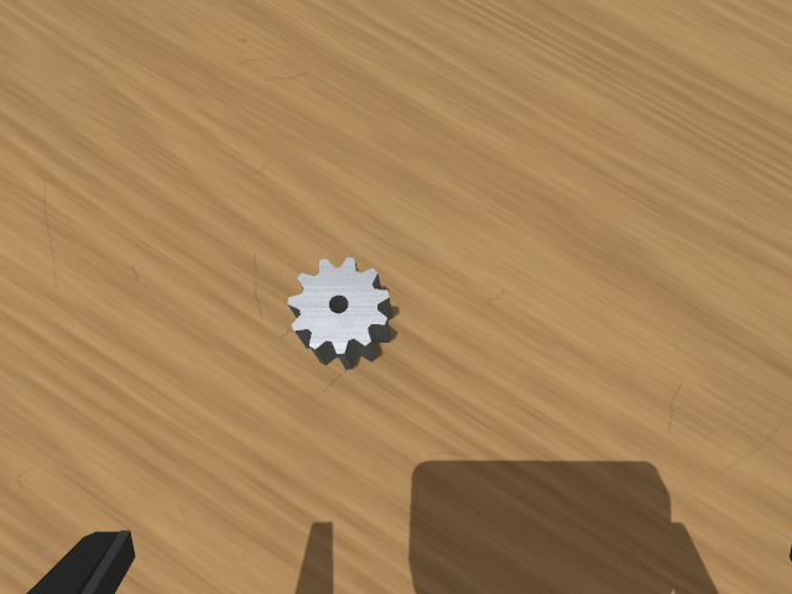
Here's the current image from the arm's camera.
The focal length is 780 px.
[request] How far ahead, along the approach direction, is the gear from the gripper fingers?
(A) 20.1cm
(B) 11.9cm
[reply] (B)
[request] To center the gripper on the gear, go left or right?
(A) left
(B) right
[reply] (A)
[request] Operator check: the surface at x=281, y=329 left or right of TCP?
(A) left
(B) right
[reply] (A)
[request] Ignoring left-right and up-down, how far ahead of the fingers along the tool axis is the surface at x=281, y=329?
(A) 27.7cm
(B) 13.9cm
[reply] (B)
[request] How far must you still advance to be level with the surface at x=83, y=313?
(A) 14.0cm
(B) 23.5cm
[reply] (A)
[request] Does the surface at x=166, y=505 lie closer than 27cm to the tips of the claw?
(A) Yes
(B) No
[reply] (A)
